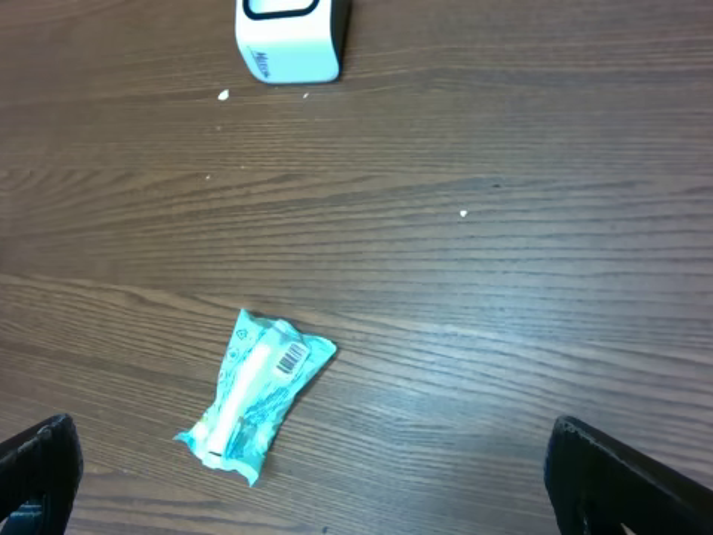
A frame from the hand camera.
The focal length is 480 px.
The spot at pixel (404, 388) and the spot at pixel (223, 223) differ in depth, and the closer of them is the spot at pixel (404, 388).
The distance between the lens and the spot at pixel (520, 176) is 38.6 centimetres.
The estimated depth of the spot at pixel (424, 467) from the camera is 35.1 centimetres.
